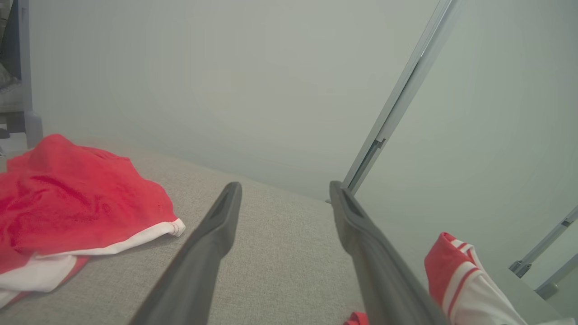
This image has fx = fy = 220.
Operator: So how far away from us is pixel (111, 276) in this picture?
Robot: ~188 millimeters.
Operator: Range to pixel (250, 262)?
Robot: ~251 millimeters.
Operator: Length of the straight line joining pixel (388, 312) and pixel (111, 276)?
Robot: ~231 millimeters.
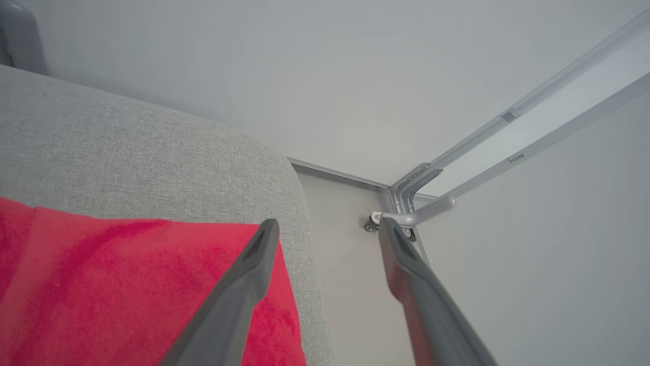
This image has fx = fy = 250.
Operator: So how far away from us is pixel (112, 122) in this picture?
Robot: ~197 millimeters.
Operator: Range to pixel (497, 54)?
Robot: ~505 millimeters.
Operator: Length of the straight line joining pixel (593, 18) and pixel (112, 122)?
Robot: ~797 millimeters.
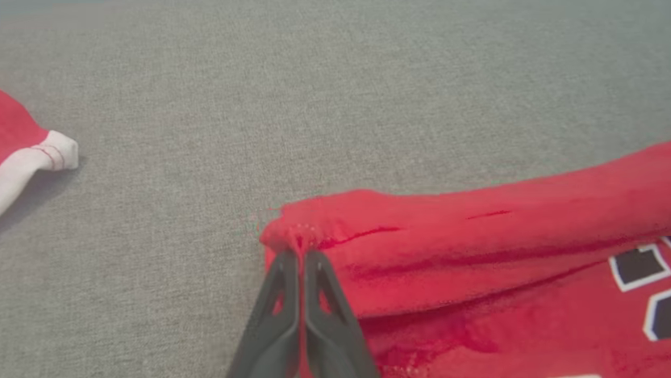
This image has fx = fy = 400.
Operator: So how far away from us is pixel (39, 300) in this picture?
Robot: ~148 millimeters.
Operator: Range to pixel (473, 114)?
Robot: ~227 millimeters.
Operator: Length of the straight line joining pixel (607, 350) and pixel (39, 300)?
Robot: ~223 millimeters.
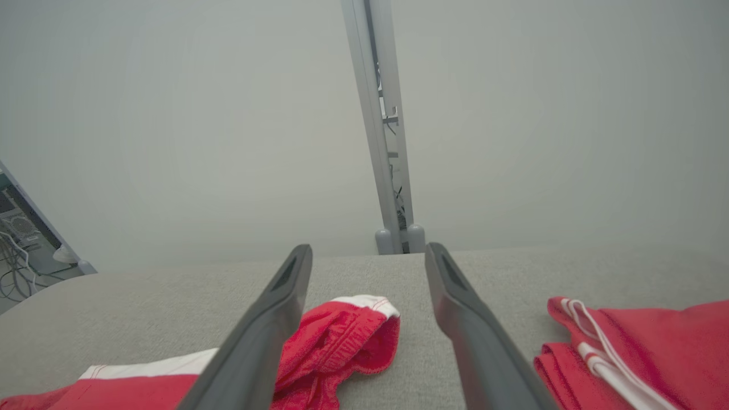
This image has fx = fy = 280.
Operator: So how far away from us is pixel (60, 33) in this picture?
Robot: ~509 millimeters.
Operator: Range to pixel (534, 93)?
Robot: ~470 millimeters.
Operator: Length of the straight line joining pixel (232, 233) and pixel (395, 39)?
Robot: ~568 millimeters.
